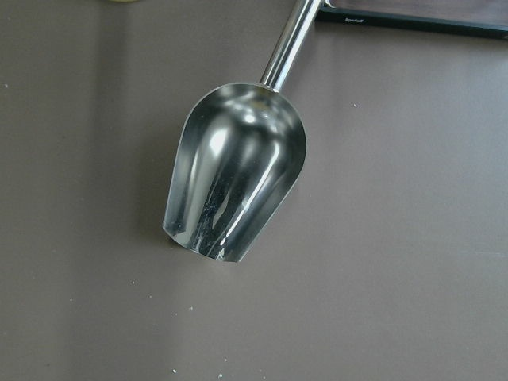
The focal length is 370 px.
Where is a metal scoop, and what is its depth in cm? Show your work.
Pixel: (233, 182)
Edge pixels: (191, 111), (304, 137)
Span in pixels = sqrt((304 - 191)^2 + (137 - 111)^2) = 116 px
Physical span ≈ 9.0 cm
Distance = focal length * physical span / span in pixels = 370 * 9.0 / 116 = 28.7 cm
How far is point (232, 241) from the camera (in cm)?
30.4
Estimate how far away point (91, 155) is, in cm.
31.5
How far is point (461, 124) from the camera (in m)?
0.331
